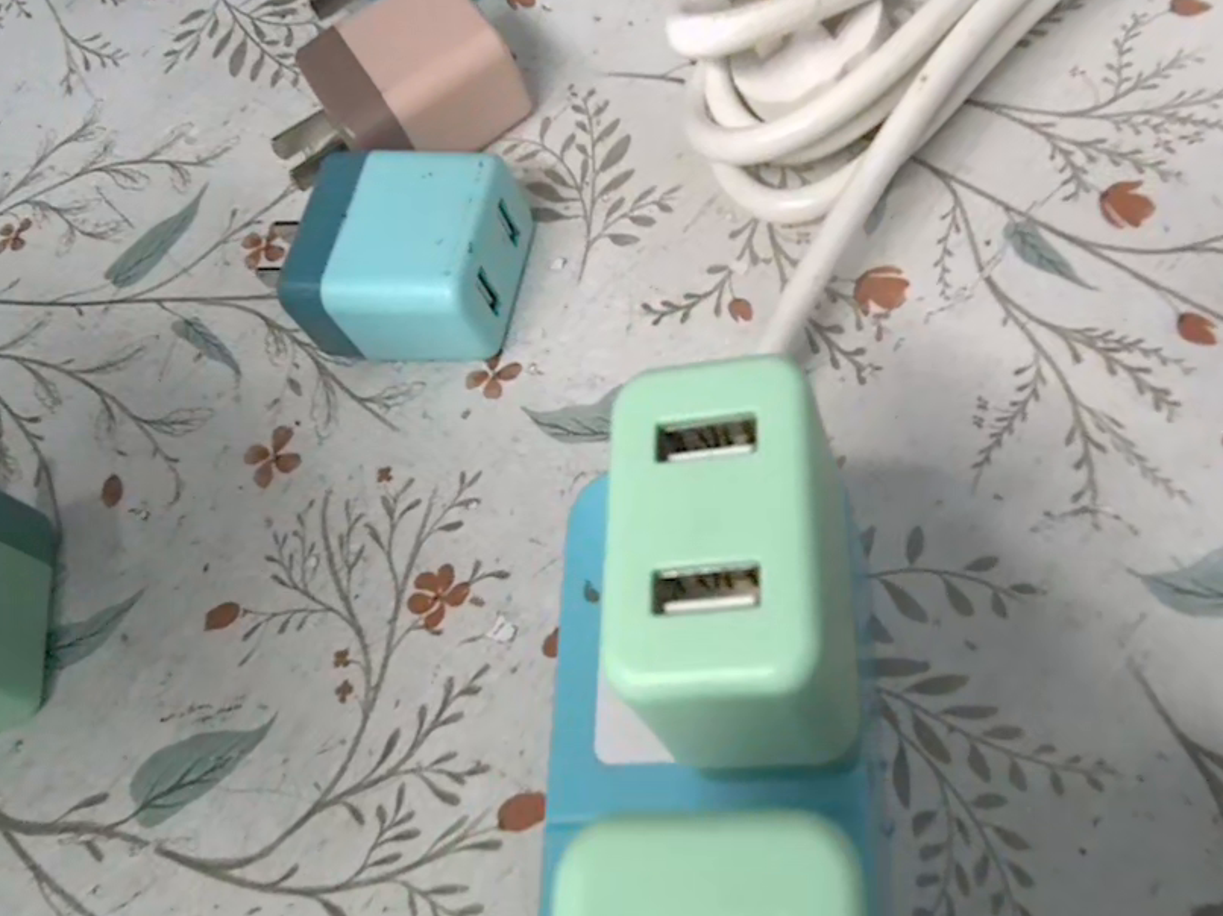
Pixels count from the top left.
(1) Suppose the green cube plug at pixel (723, 607) and the blue socket cube at pixel (419, 228) trade spots. Would the green cube plug at pixel (723, 607) then be the one farther left in the image?
Solution: Yes.
(2) A lid slides in horizontally and hides the green cube plug at pixel (723, 607) only after hiding the blue socket cube at pixel (419, 228). From which side of the image does it enter: left or right?
Solution: Left.
(3) If you cropped rows off the top of the photo one at a time, which of the green cube plug at pixel (723, 607) or the blue socket cube at pixel (419, 228) would disappear first?
Solution: The blue socket cube.
(4) A robot must reject the incorrect claim about distance to the camera. Which does it reject: the blue socket cube at pixel (419, 228) is nearer or the green cube plug at pixel (723, 607) is nearer?
Solution: The blue socket cube is nearer.
(5) To drag a selection box from the center of the blue socket cube at pixel (419, 228) to the center of the green cube plug at pixel (723, 607) in top-origin pixel coordinates, would the y displacement be negative or positive?
Solution: Positive.
(6) Would the green cube plug at pixel (723, 607) need a longer hook than the blue socket cube at pixel (419, 228) to pull it in to the camera?
Solution: No.
